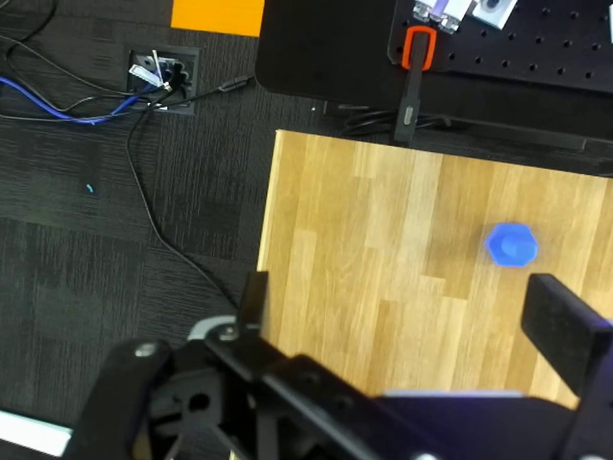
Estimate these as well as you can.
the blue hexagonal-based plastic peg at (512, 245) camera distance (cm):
47
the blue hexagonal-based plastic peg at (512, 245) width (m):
0.05
